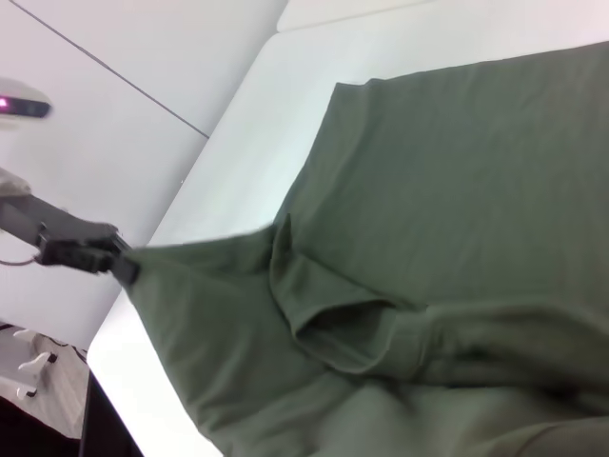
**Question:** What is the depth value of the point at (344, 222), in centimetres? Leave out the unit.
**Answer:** 55.2

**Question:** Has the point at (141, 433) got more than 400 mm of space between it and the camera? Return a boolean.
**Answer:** True

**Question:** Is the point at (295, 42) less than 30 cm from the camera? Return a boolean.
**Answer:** False

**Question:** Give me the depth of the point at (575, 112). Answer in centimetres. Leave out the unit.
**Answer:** 42.3

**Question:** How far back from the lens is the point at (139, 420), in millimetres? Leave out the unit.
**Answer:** 676

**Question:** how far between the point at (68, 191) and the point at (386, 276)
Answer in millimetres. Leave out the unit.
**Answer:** 565

